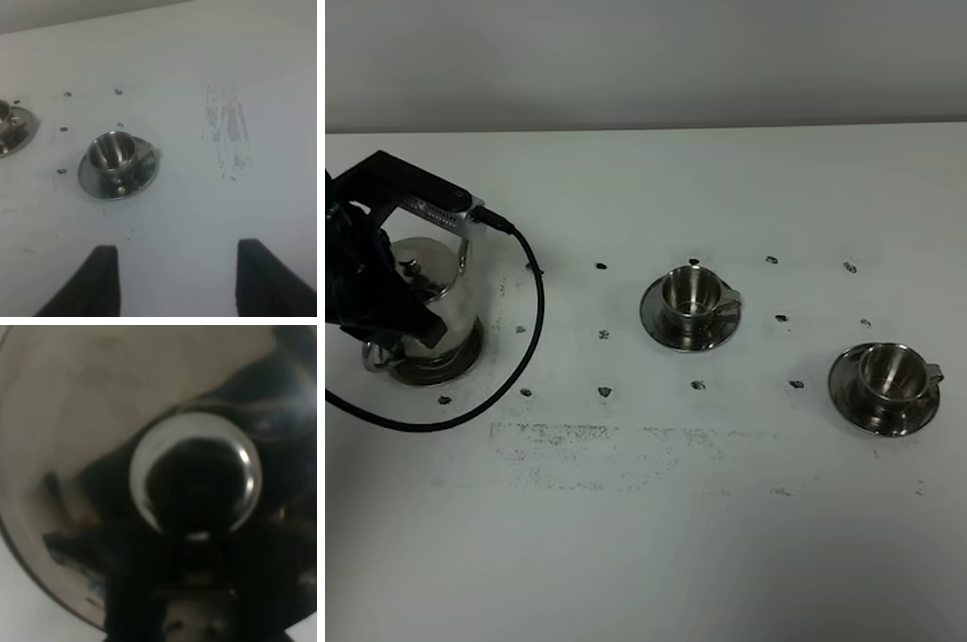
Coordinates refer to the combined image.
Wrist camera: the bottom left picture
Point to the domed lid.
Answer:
[86, 419]

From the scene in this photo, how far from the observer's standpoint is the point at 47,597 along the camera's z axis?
0.673 feet

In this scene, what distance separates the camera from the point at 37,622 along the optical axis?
0.209m

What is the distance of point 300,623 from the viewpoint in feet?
0.638

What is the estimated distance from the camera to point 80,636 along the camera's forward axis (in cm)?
20.8

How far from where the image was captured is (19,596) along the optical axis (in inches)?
8.13

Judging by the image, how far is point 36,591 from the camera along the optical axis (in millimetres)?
205

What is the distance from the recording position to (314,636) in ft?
0.642
